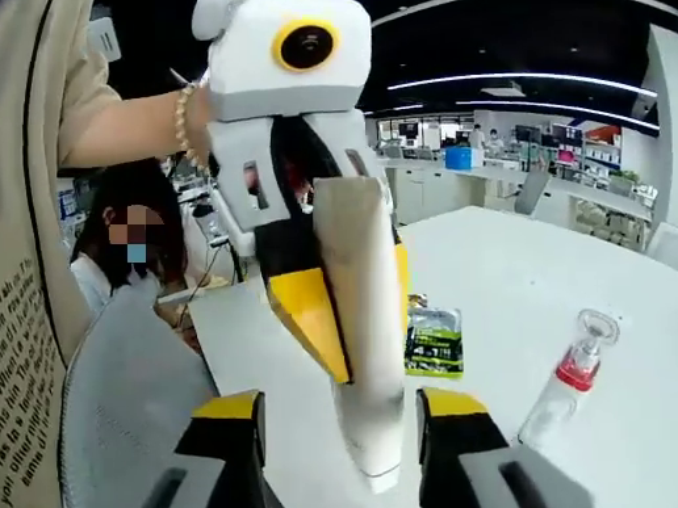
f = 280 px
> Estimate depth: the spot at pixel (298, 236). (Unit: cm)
11.2
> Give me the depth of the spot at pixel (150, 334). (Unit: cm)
28.0
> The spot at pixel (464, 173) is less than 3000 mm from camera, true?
Yes.
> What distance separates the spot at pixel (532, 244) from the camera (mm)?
681
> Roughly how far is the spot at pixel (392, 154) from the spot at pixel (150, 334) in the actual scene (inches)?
189.7
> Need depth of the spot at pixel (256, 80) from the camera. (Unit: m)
0.098
